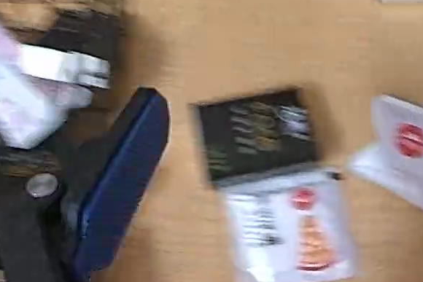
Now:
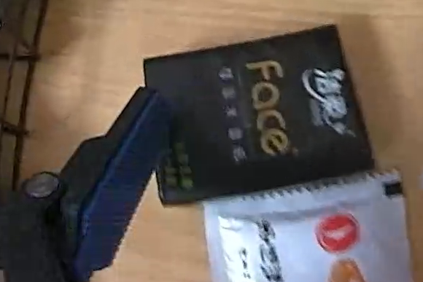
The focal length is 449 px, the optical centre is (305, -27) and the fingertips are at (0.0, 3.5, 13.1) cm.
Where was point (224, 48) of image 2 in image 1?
[236, 98]
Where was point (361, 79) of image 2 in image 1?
[314, 118]
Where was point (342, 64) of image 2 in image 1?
[302, 107]
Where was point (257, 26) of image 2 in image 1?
[251, 89]
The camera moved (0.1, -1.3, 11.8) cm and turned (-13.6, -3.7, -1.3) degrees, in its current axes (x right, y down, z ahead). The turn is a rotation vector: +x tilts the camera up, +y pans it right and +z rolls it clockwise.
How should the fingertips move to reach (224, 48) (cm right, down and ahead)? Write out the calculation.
In image 1: (236, 98)
Lens distortion: too large to triangulate
Depth ≈ 13.1 cm
Right of the camera = (x − centre x) × depth ÷ focal length = (224 − 305) × 13.1 ÷ 449 = -2.4 cm
Down from the camera = (y − centre y) × depth ÷ focal length = (48 − (-27)) × 13.1 ÷ 449 = 2.2 cm
Offset = (right, down, depth) − fingertips = (-2.4, 2.2, 13.1) − (0.0, 3.5, 13.1) = (-2.4, -1.3, 0.0) cm
Between the fingers? maybe
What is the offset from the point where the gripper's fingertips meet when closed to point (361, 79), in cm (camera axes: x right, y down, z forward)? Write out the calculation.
In image 1: (314, 118)
Lens distortion: too large to triangulate
Depth ≈ 14.9 cm
Right of the camera = (x − centre x) × depth ÷ focal length = (361 − 305) × 14.9 ÷ 449 = 1.9 cm
Down from the camera = (y − centre y) × depth ÷ focal length = (79 − (-27)) × 14.9 ÷ 449 = 3.5 cm
Offset = (right, down, depth) − fingertips = (1.9, 3.5, 14.9) − (0.0, 3.5, 13.1) = (1.9, 0.0, 1.8) cm
Between the fingers? no
